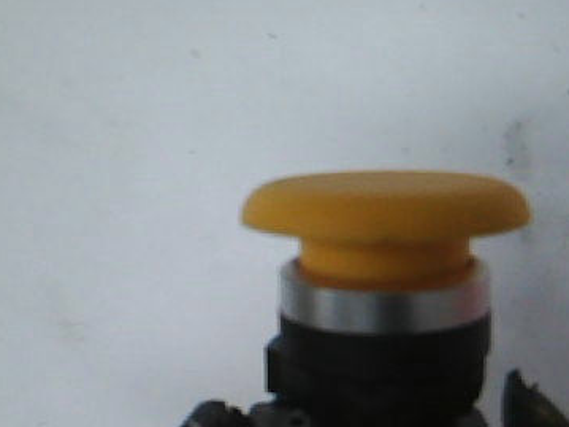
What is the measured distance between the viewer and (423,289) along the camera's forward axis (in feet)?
0.315

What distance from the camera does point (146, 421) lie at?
22.0 cm

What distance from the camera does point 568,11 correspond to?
18.7 centimetres

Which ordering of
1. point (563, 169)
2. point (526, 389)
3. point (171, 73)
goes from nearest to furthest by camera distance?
point (526, 389)
point (563, 169)
point (171, 73)

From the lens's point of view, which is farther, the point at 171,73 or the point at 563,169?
the point at 171,73

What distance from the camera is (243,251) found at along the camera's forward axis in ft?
0.691

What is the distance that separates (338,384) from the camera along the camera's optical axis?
0.099 meters

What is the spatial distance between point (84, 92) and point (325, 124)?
68 mm

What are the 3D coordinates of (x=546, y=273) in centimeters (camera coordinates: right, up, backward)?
(6.5, -1.5, -18.9)

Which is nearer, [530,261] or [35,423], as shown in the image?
[530,261]

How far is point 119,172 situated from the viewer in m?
0.219

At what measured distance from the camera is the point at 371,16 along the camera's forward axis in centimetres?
19.9

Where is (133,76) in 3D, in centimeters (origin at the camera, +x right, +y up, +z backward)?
(-4.0, 3.6, -21.7)

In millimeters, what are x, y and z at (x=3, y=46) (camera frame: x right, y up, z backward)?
(-77, 46, -227)

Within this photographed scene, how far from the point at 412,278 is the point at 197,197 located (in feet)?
0.406

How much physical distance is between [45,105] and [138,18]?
3.6cm

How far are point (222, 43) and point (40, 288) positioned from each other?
0.085 m

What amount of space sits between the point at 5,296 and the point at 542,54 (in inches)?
6.30

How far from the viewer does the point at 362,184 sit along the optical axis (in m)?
0.112

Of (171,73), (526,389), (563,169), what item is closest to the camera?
(526,389)

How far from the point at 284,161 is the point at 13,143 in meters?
0.078

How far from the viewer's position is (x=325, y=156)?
0.203 metres

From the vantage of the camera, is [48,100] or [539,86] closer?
[539,86]
